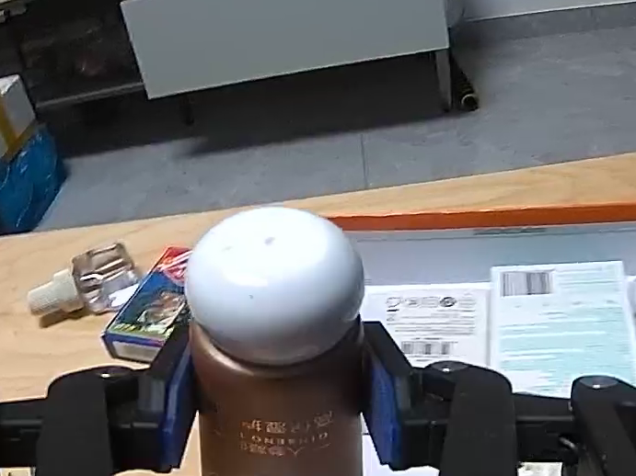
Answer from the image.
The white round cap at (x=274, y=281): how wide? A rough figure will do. 3 centimeters
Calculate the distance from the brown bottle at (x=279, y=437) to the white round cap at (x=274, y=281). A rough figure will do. 3 centimeters
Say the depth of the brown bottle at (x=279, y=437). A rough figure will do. 11 centimeters
